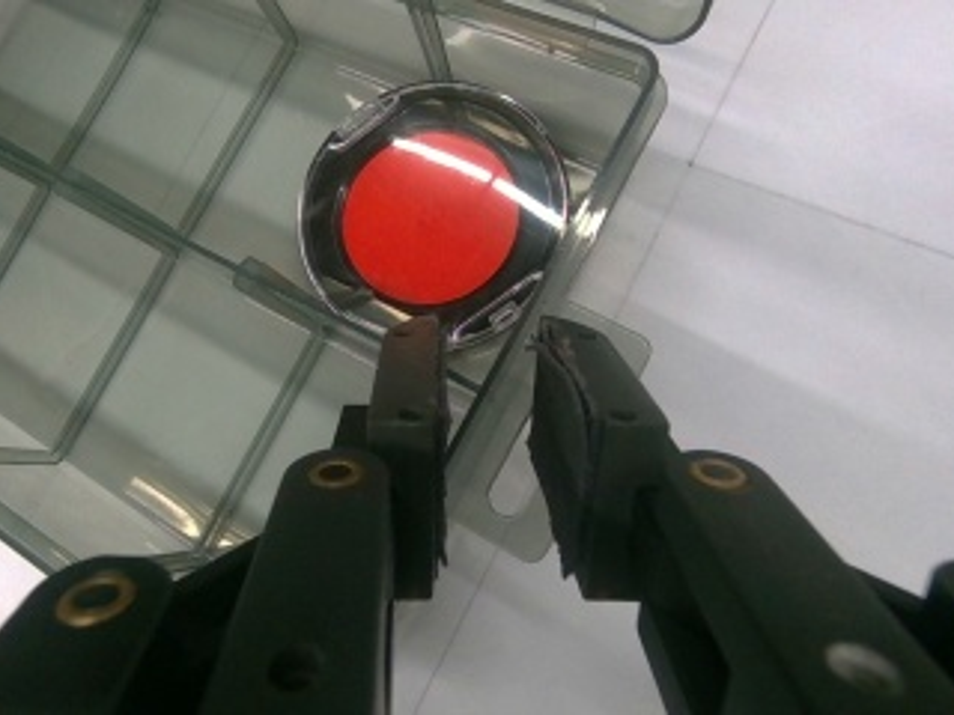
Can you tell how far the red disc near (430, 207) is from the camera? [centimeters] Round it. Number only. 14
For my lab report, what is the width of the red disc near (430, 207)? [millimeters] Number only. 39
